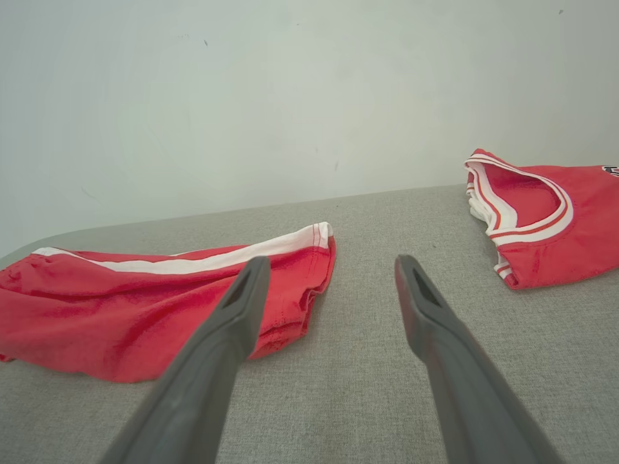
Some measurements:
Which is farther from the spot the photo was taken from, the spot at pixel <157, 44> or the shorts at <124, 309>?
The spot at pixel <157, 44>
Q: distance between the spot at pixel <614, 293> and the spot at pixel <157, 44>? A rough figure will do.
67 cm
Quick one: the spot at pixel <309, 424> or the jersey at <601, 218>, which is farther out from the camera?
The jersey at <601, 218>
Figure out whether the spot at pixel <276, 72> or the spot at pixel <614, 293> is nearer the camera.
The spot at pixel <614, 293>
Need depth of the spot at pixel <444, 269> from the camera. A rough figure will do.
25 cm
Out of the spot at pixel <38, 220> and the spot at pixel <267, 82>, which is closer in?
The spot at pixel <267, 82>
